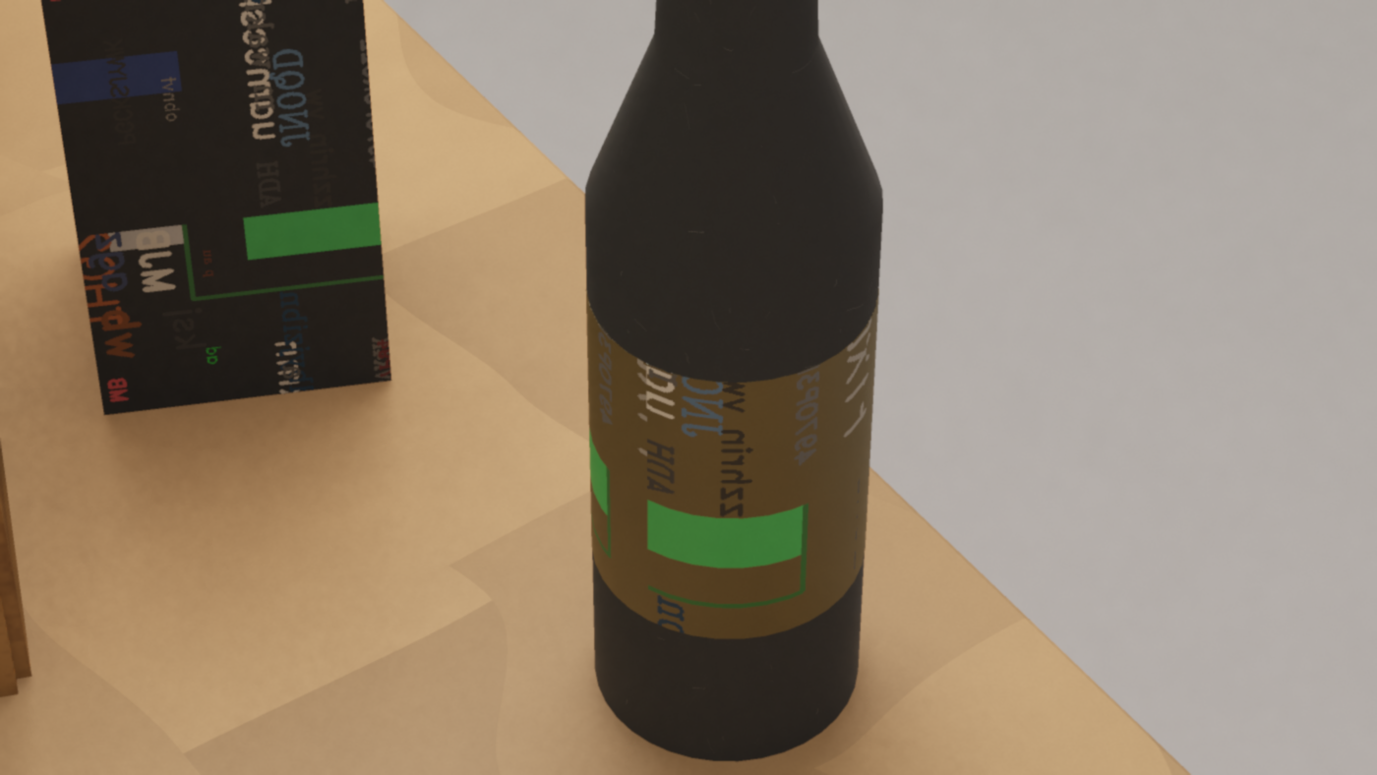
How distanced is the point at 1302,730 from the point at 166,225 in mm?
965

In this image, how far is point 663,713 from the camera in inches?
30.48

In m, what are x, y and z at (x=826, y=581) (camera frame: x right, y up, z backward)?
(0.029, -0.041, -0.752)

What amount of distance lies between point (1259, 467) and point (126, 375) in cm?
104.1

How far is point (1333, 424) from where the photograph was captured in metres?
1.823

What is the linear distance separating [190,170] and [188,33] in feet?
0.129

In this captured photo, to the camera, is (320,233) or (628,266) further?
(320,233)

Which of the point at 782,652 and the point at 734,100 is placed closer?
the point at 734,100

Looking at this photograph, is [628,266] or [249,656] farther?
[249,656]

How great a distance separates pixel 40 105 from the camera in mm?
947

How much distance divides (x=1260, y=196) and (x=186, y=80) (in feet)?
4.067

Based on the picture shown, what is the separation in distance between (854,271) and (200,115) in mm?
182

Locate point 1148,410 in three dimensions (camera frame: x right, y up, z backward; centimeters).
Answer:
(23.9, -1.2, -183.0)

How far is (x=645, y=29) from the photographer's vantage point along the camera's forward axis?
81.25 inches

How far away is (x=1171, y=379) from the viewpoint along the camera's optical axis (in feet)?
6.062

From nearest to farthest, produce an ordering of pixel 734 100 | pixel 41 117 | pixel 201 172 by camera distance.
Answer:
pixel 734 100, pixel 201 172, pixel 41 117

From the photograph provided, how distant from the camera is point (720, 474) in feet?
2.357

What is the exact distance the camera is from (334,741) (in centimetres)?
78.4

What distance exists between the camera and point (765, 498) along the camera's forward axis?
2.376ft

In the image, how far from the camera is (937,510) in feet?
5.827

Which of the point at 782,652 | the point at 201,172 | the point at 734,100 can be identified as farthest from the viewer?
the point at 201,172

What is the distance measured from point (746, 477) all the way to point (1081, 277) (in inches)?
47.48

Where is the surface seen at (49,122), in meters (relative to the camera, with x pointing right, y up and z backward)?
(-0.171, 0.071, -0.942)
